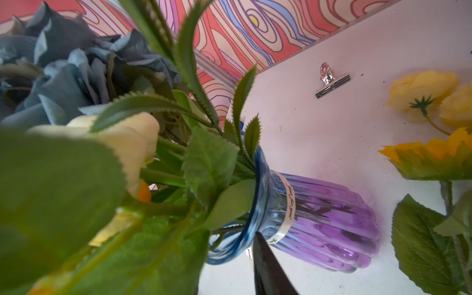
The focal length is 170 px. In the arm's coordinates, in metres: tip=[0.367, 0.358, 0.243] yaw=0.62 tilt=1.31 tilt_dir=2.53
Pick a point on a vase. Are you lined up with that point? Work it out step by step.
Vase: pixel (331, 237)
Going straight down, the gripper lands at: (353, 266)
Error right in the picture ≈ 0.004 m
Error up in the picture ≈ 0.019 m
Picture right, in the arm's axes = (cos(yaw), sin(yaw)) = (cos(0.62), sin(0.62)) = (0.814, 0.581)
Picture up, in the arm's axes = (-sin(yaw), cos(yaw)) = (-0.581, 0.814)
Move = error right × picture right + error up × picture up = 0.004 × (0.814, 0.581) + 0.019 × (-0.581, 0.814) = (-0.008, 0.018) m
Goal = tip + move = (0.367, 0.358) + (-0.008, 0.018) = (0.359, 0.376) m
Length of the move = √((-0.008)² + 0.018²) = 0.01970 m
Lined up (within 0.02 m)? 0.01970 < 0.02, so yes
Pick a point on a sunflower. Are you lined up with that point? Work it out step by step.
Sunflower: pixel (418, 163)
Going straight down, the gripper lands at: (353, 266)
Error right in the picture ≈ 0.093 m
Error up in the picture ≈ 0.075 m
Picture right, in the arm's axes = (cos(yaw), sin(yaw)) = (cos(0.62), sin(0.62)) = (0.814, 0.581)
Picture up, in the arm's axes = (-sin(yaw), cos(yaw)) = (-0.581, 0.814)
Move = error right × picture right + error up × picture up = 0.093 × (0.814, 0.581) + 0.075 × (-0.581, 0.814) = (0.032, 0.115) m
Goal = tip + move = (0.367, 0.358) + (0.032, 0.115) = (0.399, 0.473) m
Length of the move = √(0.032² + 0.115²) = 0.119 m
Lined up (within 0.02 m)? 0.119 ≥ 0.02, so no
